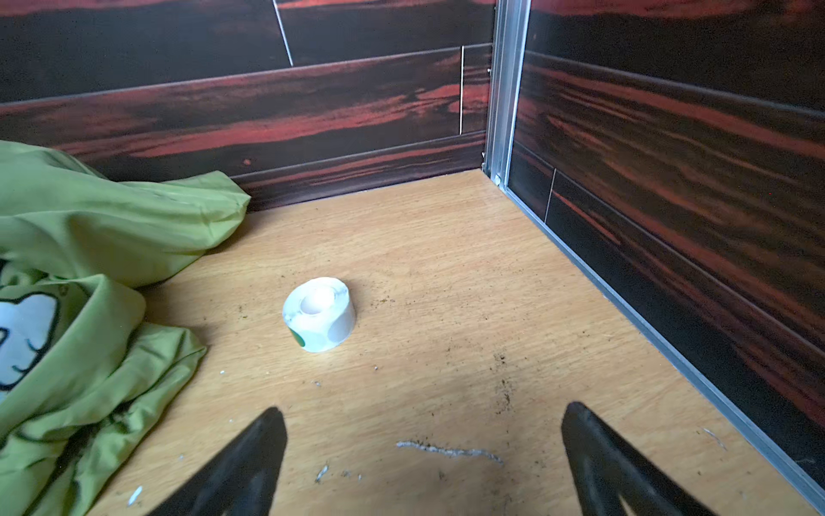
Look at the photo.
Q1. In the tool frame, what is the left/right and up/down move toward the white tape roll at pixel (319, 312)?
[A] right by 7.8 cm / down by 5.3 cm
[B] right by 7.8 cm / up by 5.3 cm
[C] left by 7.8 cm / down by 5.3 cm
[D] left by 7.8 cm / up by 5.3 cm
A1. [C] left by 7.8 cm / down by 5.3 cm

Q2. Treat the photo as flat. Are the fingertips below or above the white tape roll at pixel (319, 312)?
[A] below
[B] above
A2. [A] below

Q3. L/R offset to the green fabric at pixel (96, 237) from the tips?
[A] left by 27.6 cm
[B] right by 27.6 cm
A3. [A] left by 27.6 cm

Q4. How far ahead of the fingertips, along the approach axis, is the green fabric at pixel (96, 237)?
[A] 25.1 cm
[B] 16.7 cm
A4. [B] 16.7 cm

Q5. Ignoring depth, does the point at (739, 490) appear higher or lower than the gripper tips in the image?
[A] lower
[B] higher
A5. [A] lower

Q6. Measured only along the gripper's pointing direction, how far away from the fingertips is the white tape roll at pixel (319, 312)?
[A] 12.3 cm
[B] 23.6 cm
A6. [A] 12.3 cm

